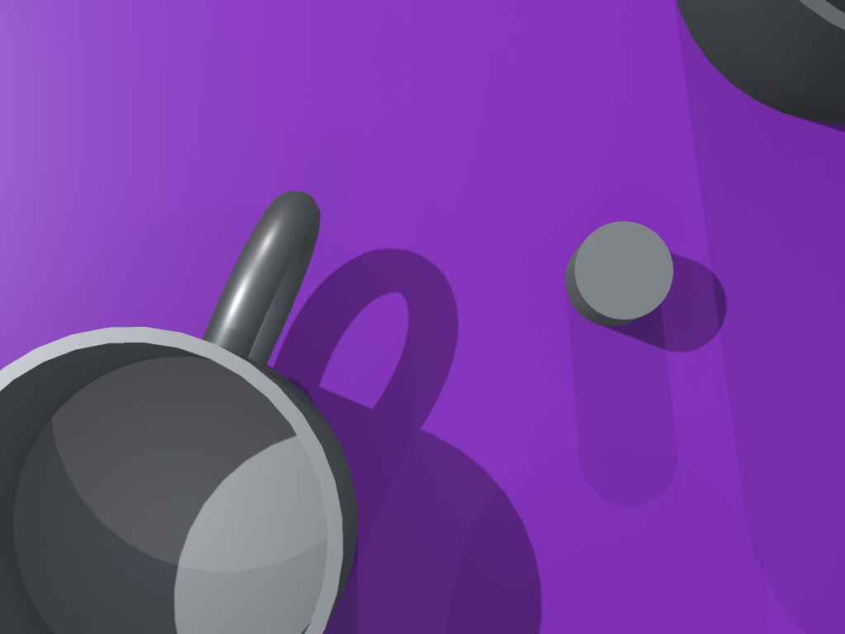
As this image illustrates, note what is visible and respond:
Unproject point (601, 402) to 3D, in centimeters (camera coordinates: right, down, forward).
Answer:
(4.2, 2.0, 44.5)

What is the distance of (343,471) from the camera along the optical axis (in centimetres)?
41.0

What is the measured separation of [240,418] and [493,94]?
9.6cm

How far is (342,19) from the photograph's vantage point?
450 mm

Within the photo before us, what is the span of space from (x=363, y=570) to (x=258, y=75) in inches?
4.66

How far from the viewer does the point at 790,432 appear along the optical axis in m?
0.445

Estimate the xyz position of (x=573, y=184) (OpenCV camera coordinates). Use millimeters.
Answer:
(35, -31, 448)

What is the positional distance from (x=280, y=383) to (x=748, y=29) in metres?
0.124

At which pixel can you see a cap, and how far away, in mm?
(619, 273), 418 mm

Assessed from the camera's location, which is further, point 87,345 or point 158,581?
point 158,581

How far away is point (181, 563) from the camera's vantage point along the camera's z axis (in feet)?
1.441

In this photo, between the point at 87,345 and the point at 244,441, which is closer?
the point at 87,345

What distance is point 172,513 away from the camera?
17.31 inches

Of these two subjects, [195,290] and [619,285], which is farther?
[195,290]

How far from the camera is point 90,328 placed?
17.57 inches

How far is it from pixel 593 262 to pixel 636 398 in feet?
0.139

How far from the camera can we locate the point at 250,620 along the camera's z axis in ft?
1.438

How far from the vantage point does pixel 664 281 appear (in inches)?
16.47
